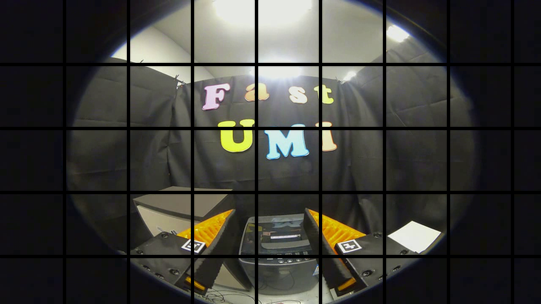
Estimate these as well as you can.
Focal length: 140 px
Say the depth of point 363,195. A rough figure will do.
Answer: Roughly 92 cm.
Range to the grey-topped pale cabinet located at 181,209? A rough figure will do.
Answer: The depth is 35 cm.
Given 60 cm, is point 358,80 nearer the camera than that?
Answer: No
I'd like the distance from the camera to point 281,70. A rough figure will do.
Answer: 242 cm or so.
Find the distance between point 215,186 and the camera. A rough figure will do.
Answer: Maybe 107 cm.
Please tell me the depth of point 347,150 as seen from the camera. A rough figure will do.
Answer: Close to 113 cm.
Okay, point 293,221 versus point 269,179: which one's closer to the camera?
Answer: Point 293,221 is in front.
